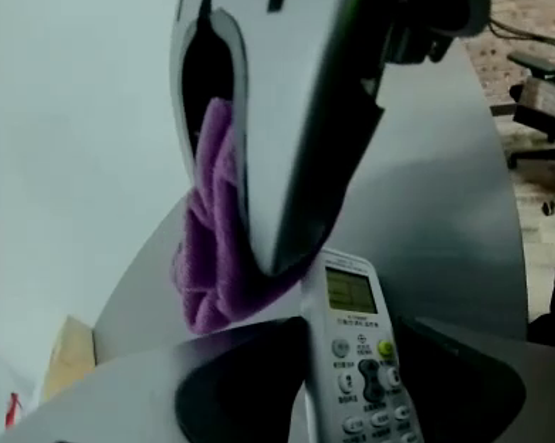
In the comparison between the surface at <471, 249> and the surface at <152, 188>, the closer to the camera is the surface at <471, 249>.
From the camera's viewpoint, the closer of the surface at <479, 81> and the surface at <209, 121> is the surface at <209, 121>.
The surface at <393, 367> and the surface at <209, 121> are 11.5 cm apart.
